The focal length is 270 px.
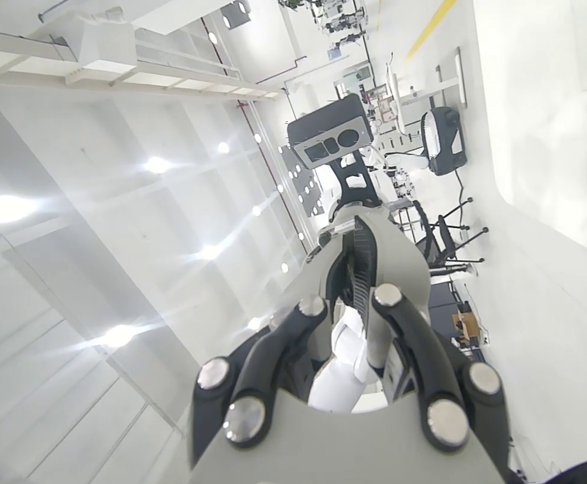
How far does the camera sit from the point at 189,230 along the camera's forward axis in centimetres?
547.9

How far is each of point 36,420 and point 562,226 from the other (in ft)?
17.156

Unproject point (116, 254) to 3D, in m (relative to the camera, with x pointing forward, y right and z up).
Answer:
(4.621, -2.528, -0.167)

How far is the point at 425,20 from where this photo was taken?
8.235ft

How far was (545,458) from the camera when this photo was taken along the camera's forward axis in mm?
2310

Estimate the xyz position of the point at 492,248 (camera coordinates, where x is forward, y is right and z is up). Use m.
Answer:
(2.332, 2.024, -0.071)

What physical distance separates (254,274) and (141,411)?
284.5cm

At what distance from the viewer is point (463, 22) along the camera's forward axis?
1.732 meters

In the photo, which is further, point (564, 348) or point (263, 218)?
point (263, 218)

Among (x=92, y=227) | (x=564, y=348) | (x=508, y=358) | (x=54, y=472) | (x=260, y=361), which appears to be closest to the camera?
(x=260, y=361)

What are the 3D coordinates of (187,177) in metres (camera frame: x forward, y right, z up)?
(5.694, -1.975, 1.279)

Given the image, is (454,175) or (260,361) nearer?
(260,361)

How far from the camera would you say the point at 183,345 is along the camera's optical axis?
4.987 metres

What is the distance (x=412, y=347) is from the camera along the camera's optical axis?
2.79 inches

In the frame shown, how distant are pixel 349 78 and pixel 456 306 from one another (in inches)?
219.36

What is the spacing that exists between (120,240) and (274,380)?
525.7cm

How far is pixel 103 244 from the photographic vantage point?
4603mm

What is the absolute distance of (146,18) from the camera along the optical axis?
4727 mm

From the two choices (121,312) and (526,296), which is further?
(121,312)

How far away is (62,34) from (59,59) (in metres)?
0.417

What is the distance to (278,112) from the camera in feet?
23.444

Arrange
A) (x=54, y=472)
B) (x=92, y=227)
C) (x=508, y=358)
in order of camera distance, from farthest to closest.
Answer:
(x=92, y=227) > (x=54, y=472) > (x=508, y=358)

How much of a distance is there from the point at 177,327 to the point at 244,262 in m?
1.787
